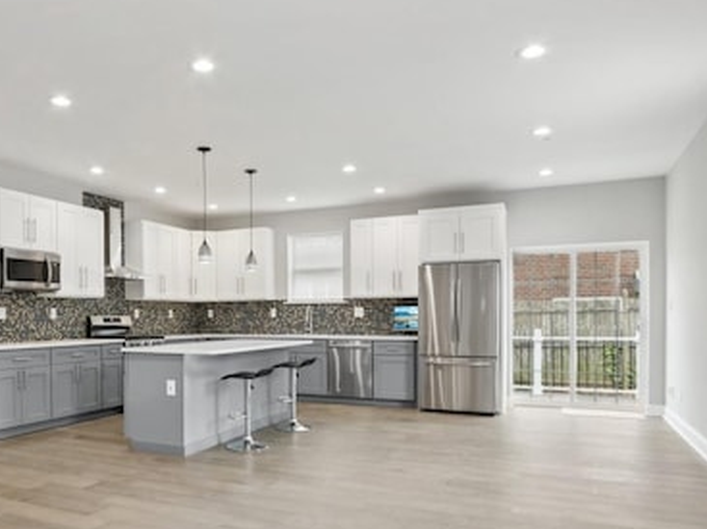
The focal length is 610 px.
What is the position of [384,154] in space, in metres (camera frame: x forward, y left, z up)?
(6.22, -0.26, 1.06)

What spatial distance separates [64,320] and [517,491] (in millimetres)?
5314

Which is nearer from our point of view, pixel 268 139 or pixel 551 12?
pixel 551 12

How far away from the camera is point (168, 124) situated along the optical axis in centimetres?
495

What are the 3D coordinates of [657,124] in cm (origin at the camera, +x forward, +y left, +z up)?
(563, -248, 114)

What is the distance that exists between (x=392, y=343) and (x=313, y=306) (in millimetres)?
1562

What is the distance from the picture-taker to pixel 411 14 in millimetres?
3423

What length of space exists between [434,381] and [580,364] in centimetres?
192

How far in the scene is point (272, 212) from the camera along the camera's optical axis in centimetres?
915

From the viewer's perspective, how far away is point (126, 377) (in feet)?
16.8

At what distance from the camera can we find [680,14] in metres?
3.68

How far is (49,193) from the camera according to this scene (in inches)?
262

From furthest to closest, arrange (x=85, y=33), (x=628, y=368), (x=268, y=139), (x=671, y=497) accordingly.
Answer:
(x=628, y=368)
(x=268, y=139)
(x=671, y=497)
(x=85, y=33)

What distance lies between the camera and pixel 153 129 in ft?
16.7

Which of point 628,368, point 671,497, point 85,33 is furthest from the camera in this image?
point 628,368

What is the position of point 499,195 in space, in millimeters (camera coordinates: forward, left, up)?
(8306, -1825, 860)

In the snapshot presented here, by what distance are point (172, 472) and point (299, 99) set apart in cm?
293

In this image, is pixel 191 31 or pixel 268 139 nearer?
pixel 191 31

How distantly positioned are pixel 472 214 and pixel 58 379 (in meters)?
5.21

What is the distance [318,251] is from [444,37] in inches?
218

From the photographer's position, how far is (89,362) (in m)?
6.39

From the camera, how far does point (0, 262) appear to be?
5650mm

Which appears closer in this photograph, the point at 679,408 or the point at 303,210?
the point at 679,408
